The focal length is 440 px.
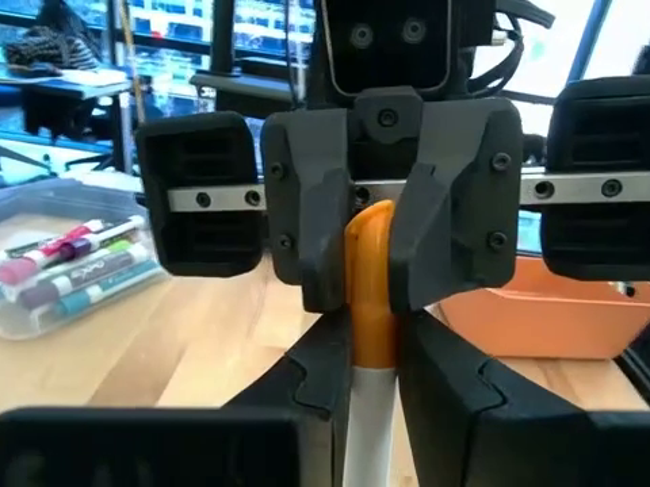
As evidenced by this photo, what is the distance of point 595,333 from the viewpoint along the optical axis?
411 mm

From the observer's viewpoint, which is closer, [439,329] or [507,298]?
[439,329]

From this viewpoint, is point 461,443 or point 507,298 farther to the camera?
point 507,298

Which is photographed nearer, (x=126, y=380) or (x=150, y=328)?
(x=126, y=380)

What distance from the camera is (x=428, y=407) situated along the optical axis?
7.8cm

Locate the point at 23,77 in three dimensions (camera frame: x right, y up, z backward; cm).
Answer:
(-111.2, 61.2, -163.4)

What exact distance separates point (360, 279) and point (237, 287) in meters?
0.395

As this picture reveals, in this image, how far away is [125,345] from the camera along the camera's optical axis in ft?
1.230

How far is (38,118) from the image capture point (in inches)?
94.31

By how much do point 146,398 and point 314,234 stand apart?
0.290 metres

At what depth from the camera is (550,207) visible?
0.480ft

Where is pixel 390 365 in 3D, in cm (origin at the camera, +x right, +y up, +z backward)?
(1.5, -2.8, -9.8)

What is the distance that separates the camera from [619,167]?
136 mm

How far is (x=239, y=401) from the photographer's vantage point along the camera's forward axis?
0.199ft

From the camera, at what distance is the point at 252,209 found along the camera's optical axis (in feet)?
0.528

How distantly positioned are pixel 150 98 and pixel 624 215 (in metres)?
2.192

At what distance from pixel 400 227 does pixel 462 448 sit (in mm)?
47

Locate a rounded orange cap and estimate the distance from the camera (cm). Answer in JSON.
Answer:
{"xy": [370, 277], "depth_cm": 9.7}
